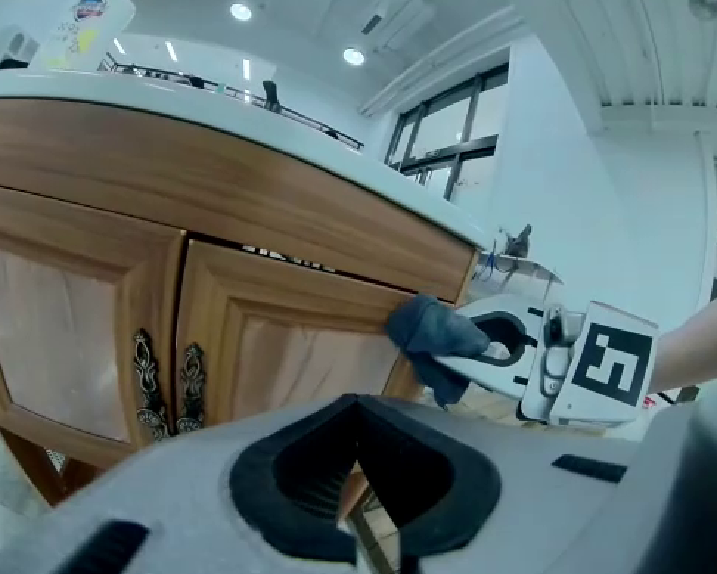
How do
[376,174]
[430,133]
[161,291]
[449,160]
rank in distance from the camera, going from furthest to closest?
1. [430,133]
2. [449,160]
3. [376,174]
4. [161,291]

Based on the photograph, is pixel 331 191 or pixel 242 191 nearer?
pixel 242 191

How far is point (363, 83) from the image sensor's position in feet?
15.50

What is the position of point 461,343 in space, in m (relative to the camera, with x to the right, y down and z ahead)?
(0.093, 0.051, 0.189)

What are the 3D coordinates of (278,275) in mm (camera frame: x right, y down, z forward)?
(-61, -9, 163)

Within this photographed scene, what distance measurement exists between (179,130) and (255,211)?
0.08m

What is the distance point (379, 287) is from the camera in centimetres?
20.5

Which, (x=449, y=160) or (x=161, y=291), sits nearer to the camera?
(x=161, y=291)

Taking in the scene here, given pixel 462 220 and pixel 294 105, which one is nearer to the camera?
pixel 462 220

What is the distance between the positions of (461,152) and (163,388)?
4243 mm

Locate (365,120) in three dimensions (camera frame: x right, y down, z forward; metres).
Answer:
(0.208, -4.771, 5.473)

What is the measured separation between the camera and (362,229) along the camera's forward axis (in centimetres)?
18.2

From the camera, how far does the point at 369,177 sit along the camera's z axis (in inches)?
6.62

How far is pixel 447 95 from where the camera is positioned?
3.70 meters

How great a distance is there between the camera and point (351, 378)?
23.3cm

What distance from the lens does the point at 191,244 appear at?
0.427 feet

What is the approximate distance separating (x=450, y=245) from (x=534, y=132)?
3174 millimetres

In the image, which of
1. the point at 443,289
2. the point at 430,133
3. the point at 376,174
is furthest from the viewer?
the point at 430,133

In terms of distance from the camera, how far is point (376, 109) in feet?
16.79

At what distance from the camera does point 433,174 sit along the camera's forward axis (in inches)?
150.95

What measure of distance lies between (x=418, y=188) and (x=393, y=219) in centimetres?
3.7

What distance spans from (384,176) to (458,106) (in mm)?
5081

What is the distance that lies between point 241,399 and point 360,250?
18.0cm
